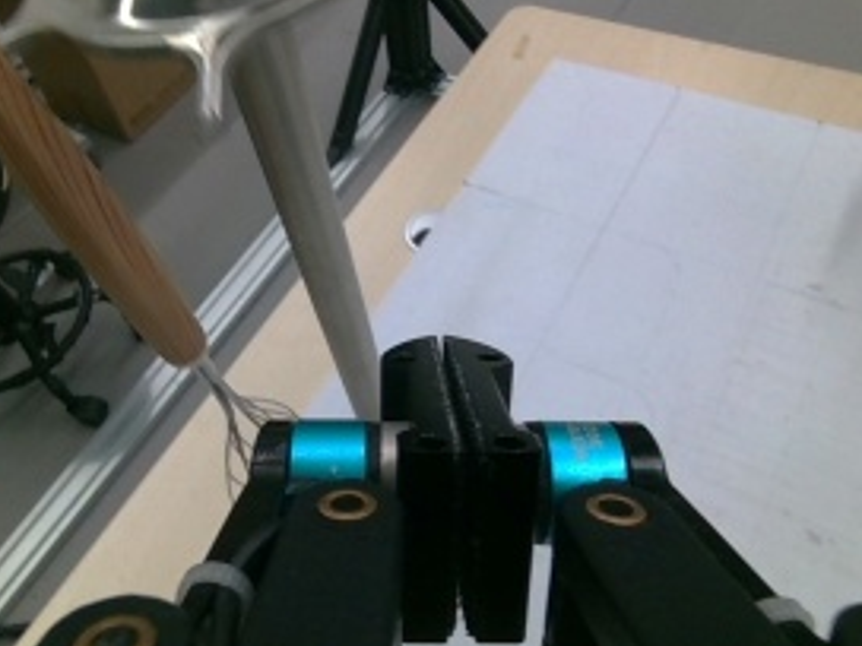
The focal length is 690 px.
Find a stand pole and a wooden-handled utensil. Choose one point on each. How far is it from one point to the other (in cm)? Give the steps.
Stand pole: at (312, 254), depth ≈ 22.3 cm
Wooden-handled utensil: at (58, 182), depth ≈ 14.9 cm
Difference across the image ≈ 4.8 cm
Depth difference = 22.3 − 14.9 = 7.4 cm
Total distance = √(difference across the image² + depth difference²) = √(4.8² + 7.4²) = 8.8 cm
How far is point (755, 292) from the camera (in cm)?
52.6
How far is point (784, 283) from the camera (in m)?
0.528
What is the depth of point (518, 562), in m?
0.085
